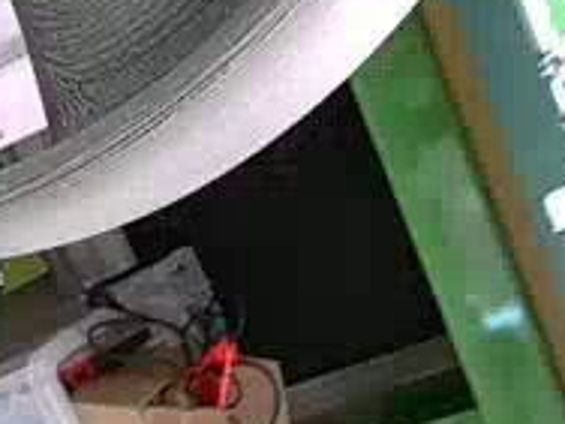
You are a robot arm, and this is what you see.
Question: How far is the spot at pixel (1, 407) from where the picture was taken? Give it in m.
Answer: 0.71 meters

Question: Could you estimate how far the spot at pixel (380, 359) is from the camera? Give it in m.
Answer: 1.30 meters

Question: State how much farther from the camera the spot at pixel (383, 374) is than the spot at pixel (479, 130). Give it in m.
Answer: 0.92 meters

